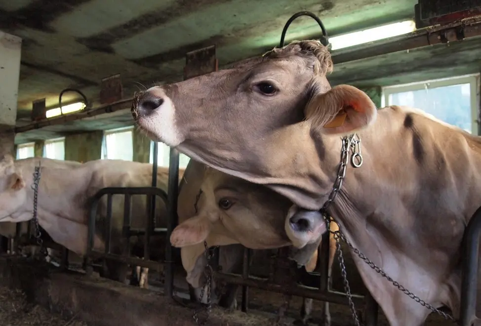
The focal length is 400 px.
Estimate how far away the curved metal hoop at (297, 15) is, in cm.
213.2
